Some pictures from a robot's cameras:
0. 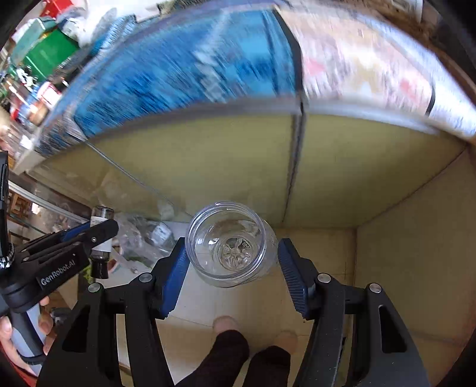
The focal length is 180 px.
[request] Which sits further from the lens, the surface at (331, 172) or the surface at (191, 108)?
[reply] The surface at (331, 172)
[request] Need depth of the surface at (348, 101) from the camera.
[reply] Approx. 100 mm
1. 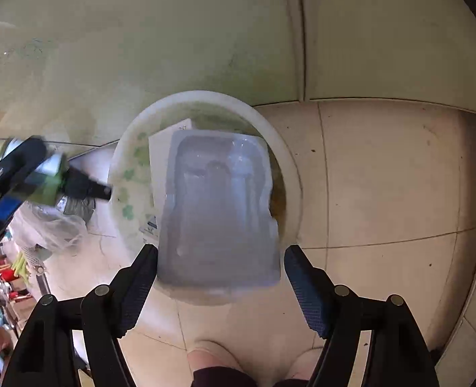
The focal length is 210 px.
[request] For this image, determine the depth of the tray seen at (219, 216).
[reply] Approx. 116 mm
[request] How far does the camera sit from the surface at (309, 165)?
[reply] Approx. 252 mm
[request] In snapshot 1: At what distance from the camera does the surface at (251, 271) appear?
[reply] Approx. 106 mm
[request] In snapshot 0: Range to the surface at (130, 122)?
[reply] Approx. 155 mm
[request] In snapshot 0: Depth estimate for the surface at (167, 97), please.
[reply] Approx. 124 mm
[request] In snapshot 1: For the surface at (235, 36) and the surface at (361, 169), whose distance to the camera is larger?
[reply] The surface at (361, 169)
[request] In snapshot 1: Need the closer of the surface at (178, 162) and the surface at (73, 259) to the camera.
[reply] The surface at (178, 162)
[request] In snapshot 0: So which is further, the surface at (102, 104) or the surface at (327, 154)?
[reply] The surface at (327, 154)
